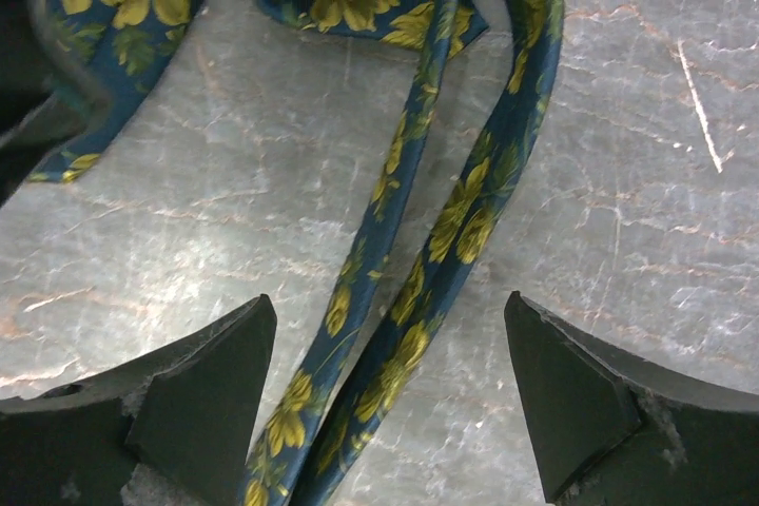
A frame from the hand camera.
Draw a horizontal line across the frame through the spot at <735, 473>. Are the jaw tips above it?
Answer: yes
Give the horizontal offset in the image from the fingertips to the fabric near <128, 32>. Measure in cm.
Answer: left: 10.7
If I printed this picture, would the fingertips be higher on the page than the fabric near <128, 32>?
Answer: no
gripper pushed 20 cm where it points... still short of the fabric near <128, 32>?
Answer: no
